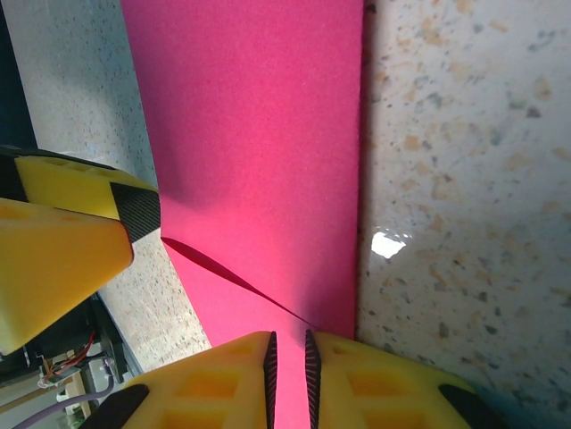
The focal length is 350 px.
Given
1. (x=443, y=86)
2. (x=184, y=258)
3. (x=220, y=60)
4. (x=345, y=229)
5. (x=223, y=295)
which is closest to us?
(x=443, y=86)

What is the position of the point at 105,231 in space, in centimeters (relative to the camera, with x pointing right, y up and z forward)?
(-5.4, -0.4, 10.3)

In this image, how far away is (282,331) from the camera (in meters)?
0.106

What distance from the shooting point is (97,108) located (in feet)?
0.729

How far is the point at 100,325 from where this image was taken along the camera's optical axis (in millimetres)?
392

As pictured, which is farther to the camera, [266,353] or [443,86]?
[266,353]

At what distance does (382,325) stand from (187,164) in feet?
0.289

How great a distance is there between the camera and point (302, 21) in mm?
71

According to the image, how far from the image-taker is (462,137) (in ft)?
0.180

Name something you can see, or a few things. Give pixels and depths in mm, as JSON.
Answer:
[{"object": "paper", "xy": [259, 133], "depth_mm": 91}]

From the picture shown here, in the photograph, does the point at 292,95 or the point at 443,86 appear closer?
the point at 443,86

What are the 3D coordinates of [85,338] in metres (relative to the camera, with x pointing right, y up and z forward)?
(-0.241, -0.143, 0.413)

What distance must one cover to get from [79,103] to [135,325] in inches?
7.14

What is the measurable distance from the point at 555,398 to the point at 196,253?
4.72 inches

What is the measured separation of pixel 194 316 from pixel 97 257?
7.9cm

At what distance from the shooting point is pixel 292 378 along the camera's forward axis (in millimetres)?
109

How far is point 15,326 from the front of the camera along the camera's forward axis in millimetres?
87

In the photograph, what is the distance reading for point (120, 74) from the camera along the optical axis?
0.172m
